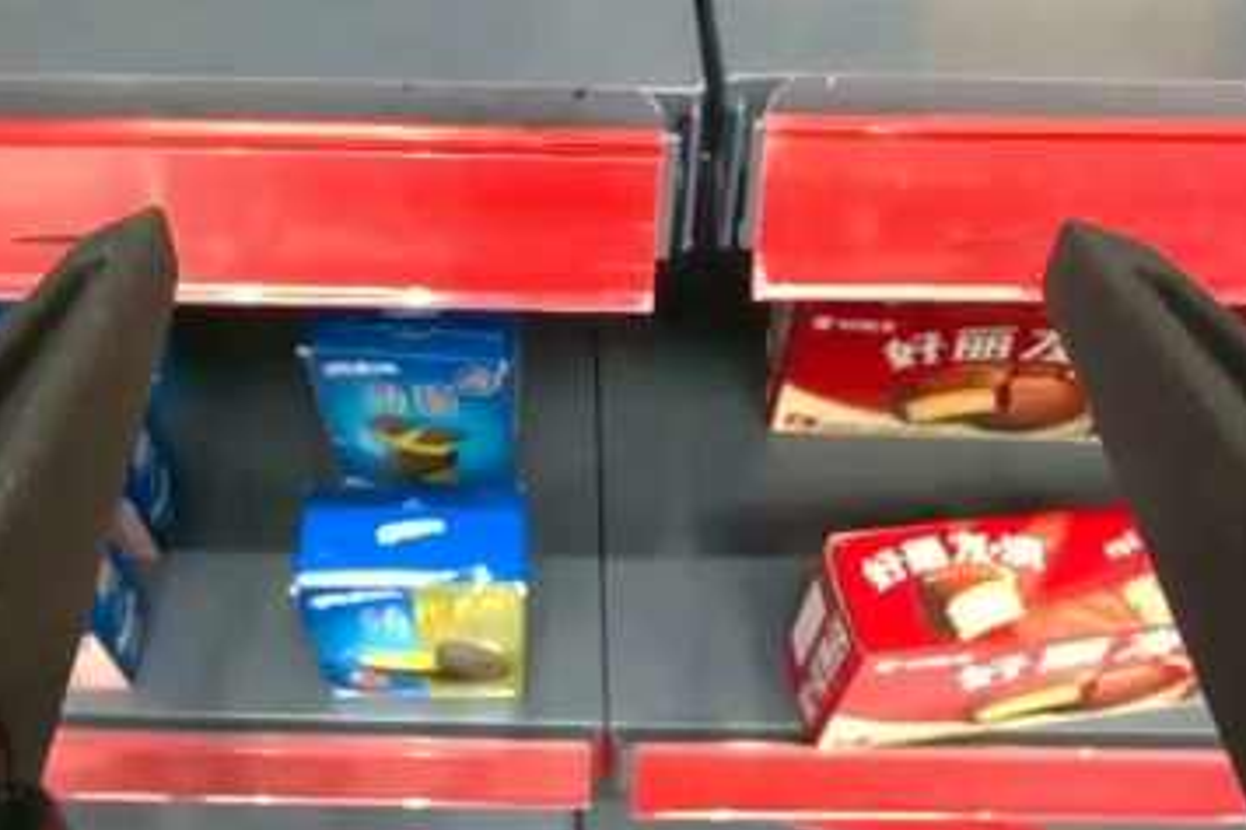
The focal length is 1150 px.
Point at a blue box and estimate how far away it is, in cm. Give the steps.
Location: (414, 551)
Endpoints: (295, 591), (526, 591)
Size in the image = 526 - 295 = 231 px
Physical size: about 9.8 cm
Distance from the camera = focal length * physical size / size in the image = 1150 * 9.8 / 231 = 48.8 cm
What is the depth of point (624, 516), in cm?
63.8
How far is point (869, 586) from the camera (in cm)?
48.9
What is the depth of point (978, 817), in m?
0.573
